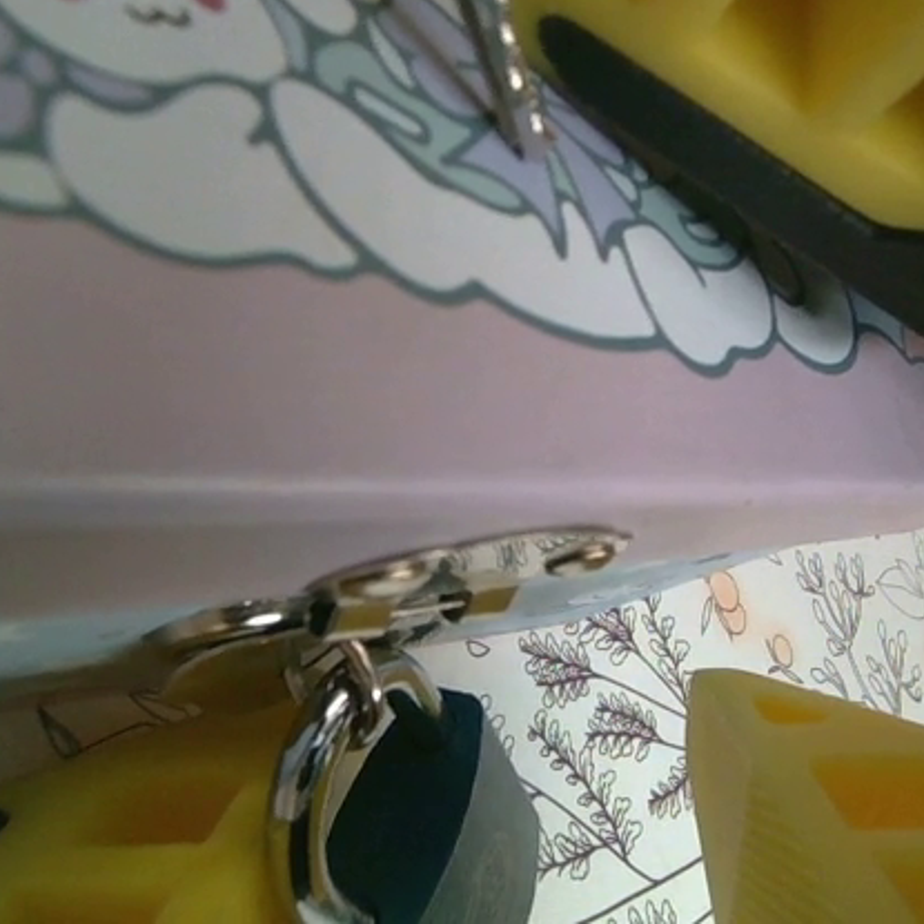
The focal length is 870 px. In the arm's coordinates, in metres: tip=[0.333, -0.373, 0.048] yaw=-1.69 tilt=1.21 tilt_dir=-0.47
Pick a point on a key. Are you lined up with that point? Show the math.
Key: at (488, 12)
Where the gripper would land if lowered straight down: (529, 708)
Error right in the image ≈ -0.048 m
Error up in the image ≈ 0.019 m
Image right, in the arm's axes = (cos(yaw), sin(yaw)) = (cos(-1.69), sin(-1.69)) = (-0.119, -0.993)
Image up, in the arm's axes = (-sin(yaw), cos(yaw)) = (0.993, -0.119)
Move = error right × image right + error up × image up = -0.048 × (-0.119, -0.993) + 0.019 × (0.993, -0.119) = (0.025, 0.045) m
Target = tip + move = (0.333, -0.373) + (0.025, 0.045) = (0.358, -0.328) m
Length of the move = √(0.025² + 0.045²) = 0.051 m
Lined up (within 0.02 m)? 0.051 ≥ 0.02, so no
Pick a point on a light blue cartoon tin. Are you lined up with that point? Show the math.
Light blue cartoon tin: at (241, 368)
Where the gripper would land if lowered straight down: (529, 708)
Error right in the image ≈ -0.055 m
Error up in the image ≈ -0.007 m (as if seen from straight overhead; perspective puts the point's pixel above the landing spot)
Image right, in the arm's axes = (cos(yaw), sin(yaw)) = (cos(-1.69), sin(-1.69)) = (-0.119, -0.993)
Image up, in the arm's axes = (-sin(yaw), cos(yaw)) = (0.993, -0.119)
Move = error right × image right + error up × image up = -0.055 × (-0.119, -0.993) + (-0.007) × (0.993, -0.119) = (0.000, 0.055) m
Target = tip + move = (0.333, -0.373) + (0.000, 0.055) = (0.333, -0.318) m
Length of the move = √(0.000² + 0.055²) = 0.055 m
Lined up (within 0.02 m)? 0.055 ≥ 0.02, so no
